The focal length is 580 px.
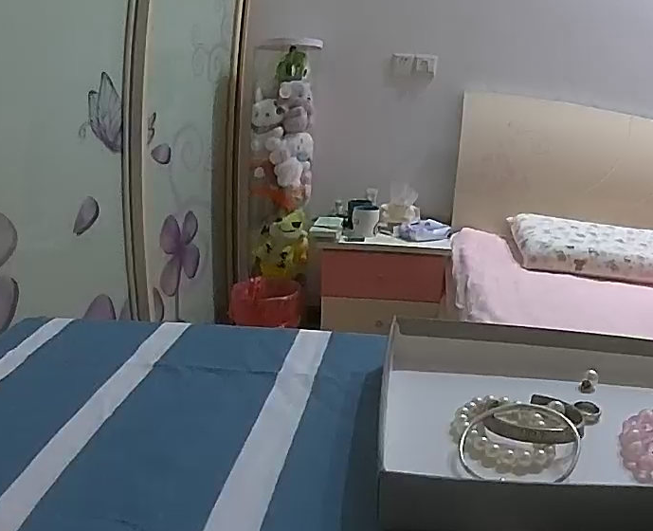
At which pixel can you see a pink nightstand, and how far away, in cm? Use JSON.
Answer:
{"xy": [384, 277], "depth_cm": 206.0}

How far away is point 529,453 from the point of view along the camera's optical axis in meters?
0.31

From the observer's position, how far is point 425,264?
2.02 metres

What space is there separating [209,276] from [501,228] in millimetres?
1142

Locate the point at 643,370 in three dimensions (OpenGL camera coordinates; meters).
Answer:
(0.255, -0.078, -0.416)

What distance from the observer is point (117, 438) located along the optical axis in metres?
0.34

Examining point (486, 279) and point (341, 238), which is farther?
point (341, 238)

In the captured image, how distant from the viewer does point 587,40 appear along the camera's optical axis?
6.799 ft

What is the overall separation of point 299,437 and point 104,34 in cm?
132.2

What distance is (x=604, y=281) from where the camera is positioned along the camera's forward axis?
5.804ft

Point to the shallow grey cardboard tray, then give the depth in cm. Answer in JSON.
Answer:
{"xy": [633, 502], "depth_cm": 23.4}

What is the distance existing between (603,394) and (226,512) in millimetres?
289

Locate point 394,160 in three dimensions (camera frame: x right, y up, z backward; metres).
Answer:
(0.258, 0.423, -2.309)

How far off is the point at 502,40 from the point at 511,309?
1.24 meters

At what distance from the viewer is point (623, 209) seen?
2.12 metres

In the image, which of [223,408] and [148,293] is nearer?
[223,408]

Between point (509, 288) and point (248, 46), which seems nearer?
point (509, 288)

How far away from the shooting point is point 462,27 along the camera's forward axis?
2.14 metres

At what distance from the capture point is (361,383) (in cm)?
41.5
